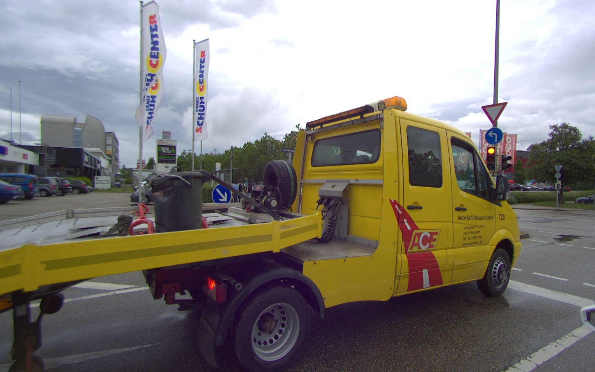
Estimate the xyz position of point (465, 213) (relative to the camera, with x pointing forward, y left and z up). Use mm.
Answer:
(3858, -2096, -307)

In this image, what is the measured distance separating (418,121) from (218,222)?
243 cm

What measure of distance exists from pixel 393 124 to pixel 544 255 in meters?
6.51

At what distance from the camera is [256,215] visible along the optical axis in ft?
9.99

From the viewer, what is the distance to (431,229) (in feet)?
11.4

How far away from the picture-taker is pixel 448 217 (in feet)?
12.1

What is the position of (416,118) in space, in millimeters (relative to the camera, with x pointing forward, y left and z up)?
(3476, -1333, 760)

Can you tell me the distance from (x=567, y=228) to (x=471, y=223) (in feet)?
41.0

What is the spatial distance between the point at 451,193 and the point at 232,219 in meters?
2.62

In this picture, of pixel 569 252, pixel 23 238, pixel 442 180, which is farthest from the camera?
pixel 569 252

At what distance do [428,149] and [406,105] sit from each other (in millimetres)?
546

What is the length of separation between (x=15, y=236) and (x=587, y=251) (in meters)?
11.3

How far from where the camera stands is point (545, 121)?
3848 centimetres

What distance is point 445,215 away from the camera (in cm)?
361

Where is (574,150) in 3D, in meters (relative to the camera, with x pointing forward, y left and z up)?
(36.75, -33.03, 4.37)

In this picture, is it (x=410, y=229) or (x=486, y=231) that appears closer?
(x=410, y=229)

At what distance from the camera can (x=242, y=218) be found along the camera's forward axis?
10.4 ft

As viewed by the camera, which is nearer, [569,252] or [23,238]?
[23,238]

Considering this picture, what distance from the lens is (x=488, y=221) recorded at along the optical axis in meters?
4.21

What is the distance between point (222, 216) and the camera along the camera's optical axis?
296 cm

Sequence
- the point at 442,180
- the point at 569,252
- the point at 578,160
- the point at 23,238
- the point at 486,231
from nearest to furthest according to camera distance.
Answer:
the point at 23,238
the point at 442,180
the point at 486,231
the point at 569,252
the point at 578,160

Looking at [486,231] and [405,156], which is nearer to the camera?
[405,156]

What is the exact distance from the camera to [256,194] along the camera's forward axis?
3270 millimetres
